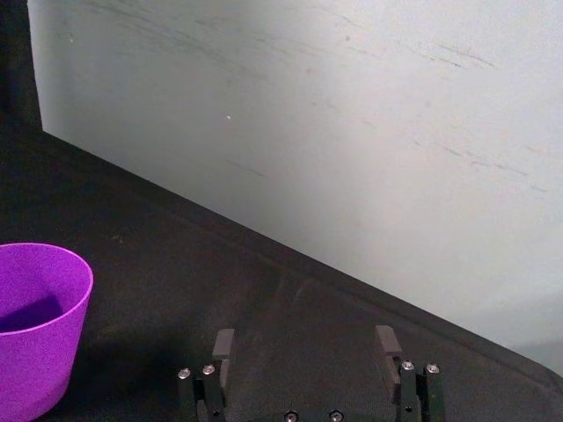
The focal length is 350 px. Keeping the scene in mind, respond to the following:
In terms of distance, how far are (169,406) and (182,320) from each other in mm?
70

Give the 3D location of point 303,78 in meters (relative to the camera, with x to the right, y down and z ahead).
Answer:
(0.041, -0.245, 0.637)

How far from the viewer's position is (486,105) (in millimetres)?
561

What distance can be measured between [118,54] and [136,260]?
1.951 feet

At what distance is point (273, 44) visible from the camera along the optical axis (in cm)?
63.2

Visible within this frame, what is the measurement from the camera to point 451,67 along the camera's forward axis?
55.8 centimetres

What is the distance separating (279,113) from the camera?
67.3 cm

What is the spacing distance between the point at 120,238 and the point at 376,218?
48.9cm

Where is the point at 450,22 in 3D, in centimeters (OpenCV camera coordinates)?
(26.5, -29.6, 53.6)

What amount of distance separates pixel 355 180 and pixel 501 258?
0.31 m

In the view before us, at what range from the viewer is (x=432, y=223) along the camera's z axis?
658 mm

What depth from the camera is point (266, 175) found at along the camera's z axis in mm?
728

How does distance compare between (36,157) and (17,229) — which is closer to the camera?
(17,229)

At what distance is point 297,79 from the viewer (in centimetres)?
64.0

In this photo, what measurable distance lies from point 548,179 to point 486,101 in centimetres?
16.9

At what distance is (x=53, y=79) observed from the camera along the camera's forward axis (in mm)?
817

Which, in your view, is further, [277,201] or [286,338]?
[277,201]

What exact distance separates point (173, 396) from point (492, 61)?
24.45 inches

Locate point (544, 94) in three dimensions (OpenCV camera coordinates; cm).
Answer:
(40.7, -18.2, 53.2)

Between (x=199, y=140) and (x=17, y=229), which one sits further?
(x=199, y=140)

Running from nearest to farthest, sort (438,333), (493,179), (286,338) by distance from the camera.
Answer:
(286,338) < (438,333) < (493,179)

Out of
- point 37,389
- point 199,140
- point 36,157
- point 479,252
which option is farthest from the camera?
point 199,140

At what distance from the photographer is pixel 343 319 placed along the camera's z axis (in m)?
0.35
